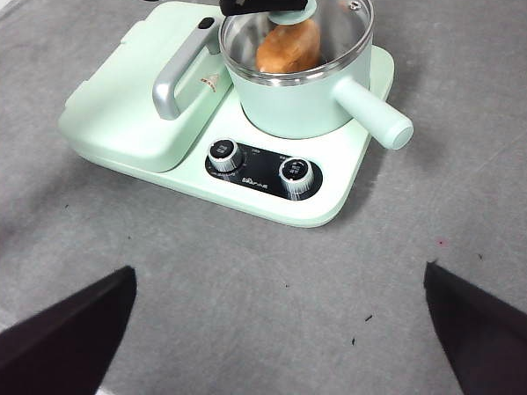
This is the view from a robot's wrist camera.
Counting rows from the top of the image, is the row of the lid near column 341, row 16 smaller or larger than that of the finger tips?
The row number is smaller for the lid near column 341, row 16.
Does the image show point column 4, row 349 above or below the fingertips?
In the image, point column 4, row 349 is below the fingertips.
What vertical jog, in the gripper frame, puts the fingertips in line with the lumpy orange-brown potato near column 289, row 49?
Move 0.052 m up.
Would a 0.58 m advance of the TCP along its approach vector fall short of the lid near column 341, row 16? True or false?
False
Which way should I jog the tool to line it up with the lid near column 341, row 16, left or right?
Right, no doubt.
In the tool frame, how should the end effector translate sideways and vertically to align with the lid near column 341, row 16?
It's 0.064 m right and 0.084 m up.
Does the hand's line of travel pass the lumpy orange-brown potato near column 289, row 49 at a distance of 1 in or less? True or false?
False
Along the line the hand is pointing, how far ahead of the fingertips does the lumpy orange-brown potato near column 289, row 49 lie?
0.314 m forward.
